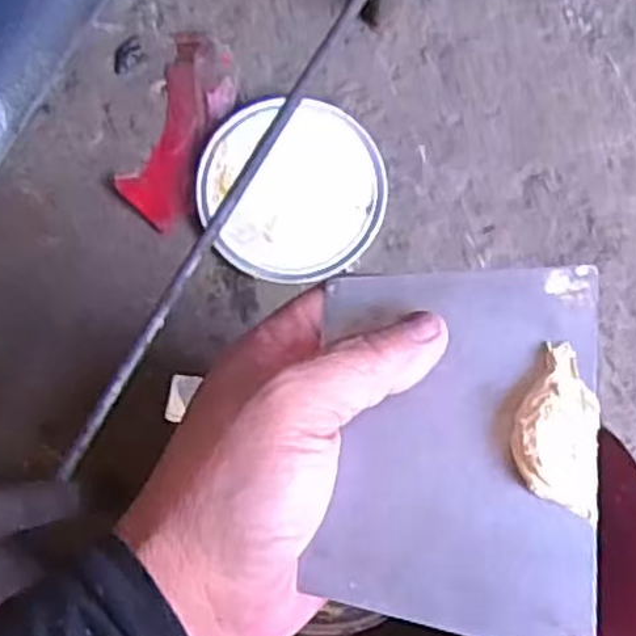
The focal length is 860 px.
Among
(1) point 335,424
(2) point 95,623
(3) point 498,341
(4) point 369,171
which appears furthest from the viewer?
(4) point 369,171

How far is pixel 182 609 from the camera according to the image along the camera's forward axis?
0.235 meters

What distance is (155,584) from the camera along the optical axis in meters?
0.233

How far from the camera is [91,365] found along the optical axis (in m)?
0.701

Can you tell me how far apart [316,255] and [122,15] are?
10.96 inches

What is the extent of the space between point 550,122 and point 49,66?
57.4cm

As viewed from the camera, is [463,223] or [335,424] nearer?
[335,424]

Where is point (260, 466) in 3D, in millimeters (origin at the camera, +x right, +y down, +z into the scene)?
(-16, 41, 237)

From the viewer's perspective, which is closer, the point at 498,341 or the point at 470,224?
the point at 498,341

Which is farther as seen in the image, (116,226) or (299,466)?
(116,226)

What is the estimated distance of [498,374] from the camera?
11.00 inches

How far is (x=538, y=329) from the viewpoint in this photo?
0.928 feet

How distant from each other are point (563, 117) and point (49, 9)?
582 mm

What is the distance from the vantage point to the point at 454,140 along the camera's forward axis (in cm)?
72.5

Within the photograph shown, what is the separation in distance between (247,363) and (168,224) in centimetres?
46.3

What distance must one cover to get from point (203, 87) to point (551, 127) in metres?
0.294

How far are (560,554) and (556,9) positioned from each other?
60.4 cm

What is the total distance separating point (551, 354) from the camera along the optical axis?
277 mm

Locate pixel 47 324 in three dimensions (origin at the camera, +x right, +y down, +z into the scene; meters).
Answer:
(-0.226, 0.006, 0.708)

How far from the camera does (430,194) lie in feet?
2.353

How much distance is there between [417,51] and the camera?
740 millimetres

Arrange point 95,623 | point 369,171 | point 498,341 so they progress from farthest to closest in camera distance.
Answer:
point 369,171 > point 498,341 > point 95,623

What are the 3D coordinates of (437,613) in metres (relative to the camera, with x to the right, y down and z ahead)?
(0.036, 0.088, 0.261)
